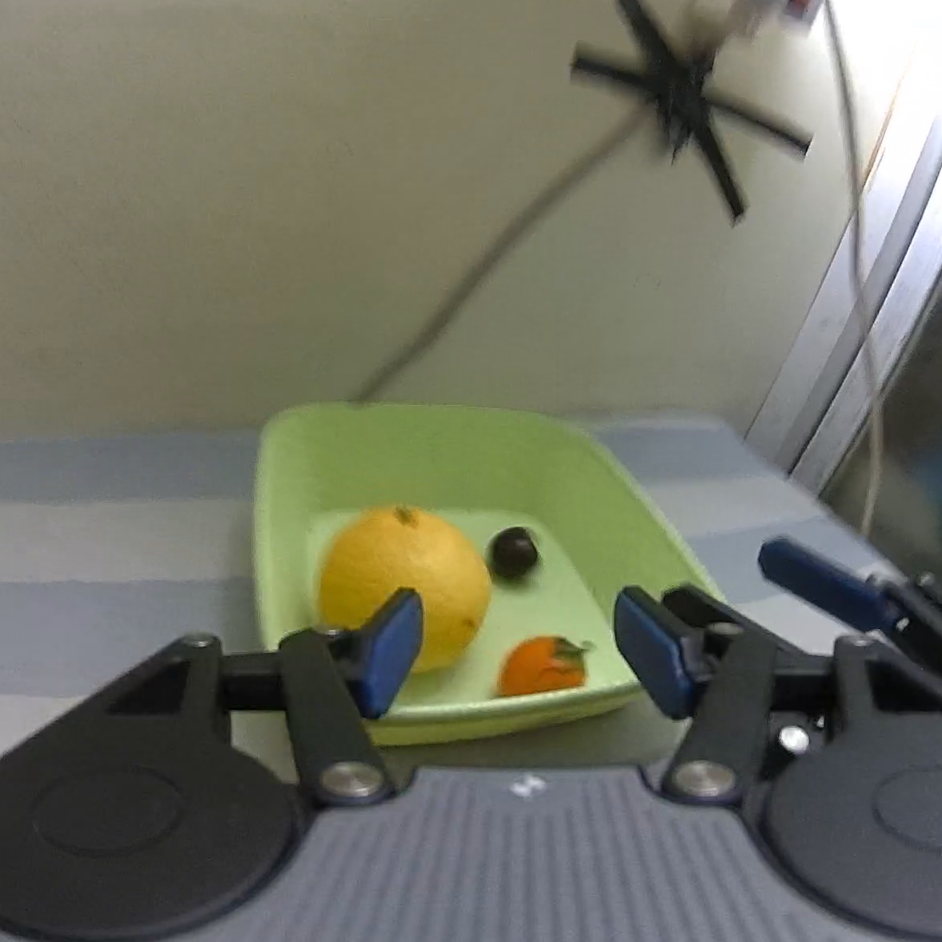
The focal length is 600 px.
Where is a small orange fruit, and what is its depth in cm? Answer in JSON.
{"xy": [546, 662], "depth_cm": 20.1}
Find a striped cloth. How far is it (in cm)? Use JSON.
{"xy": [30, 568], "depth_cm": 19.7}
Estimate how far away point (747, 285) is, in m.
0.468
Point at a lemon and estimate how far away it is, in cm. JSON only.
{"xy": [399, 547], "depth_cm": 19.9}
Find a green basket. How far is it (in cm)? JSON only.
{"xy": [493, 471], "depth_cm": 32.4}
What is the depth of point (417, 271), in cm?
33.6
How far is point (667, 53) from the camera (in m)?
0.301
